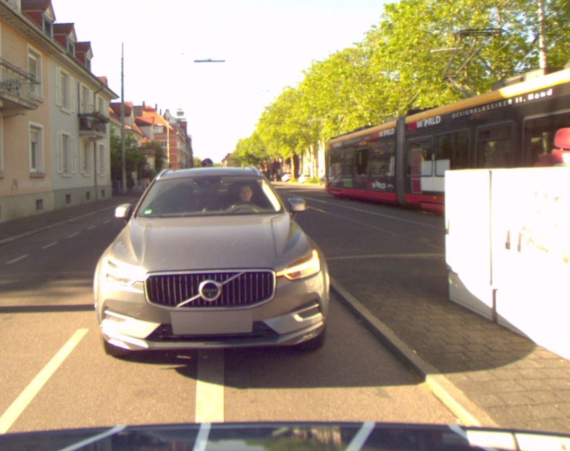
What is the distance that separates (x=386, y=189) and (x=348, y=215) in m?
2.57

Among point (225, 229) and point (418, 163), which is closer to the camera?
point (225, 229)

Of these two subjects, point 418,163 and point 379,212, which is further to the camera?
point 379,212

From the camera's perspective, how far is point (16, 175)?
1644 cm

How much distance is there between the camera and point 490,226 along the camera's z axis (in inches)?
189

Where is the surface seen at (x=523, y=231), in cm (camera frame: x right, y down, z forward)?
(185, 2, 428)

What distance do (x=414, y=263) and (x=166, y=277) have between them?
5825 millimetres

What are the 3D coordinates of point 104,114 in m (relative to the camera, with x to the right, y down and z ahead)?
(-10.69, -6.44, 26.39)

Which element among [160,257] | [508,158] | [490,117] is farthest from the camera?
[508,158]

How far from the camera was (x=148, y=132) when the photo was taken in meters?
75.3

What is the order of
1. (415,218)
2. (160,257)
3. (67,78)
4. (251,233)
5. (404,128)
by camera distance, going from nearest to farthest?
(160,257), (251,233), (415,218), (404,128), (67,78)

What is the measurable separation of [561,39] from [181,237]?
109 ft

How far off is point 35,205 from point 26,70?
17.7 ft

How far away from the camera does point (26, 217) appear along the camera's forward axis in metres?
17.3

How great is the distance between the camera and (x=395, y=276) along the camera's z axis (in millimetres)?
7629

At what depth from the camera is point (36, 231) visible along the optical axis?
45.5 feet

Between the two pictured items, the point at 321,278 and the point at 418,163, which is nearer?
the point at 321,278

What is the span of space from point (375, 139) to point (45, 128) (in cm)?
1399

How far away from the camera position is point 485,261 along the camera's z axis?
485 cm

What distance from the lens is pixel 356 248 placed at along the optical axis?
1024cm

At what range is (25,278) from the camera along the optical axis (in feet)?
26.2

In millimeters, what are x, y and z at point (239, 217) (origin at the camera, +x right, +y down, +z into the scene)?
(-546, -95, 5322)

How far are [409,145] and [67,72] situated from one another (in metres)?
16.8
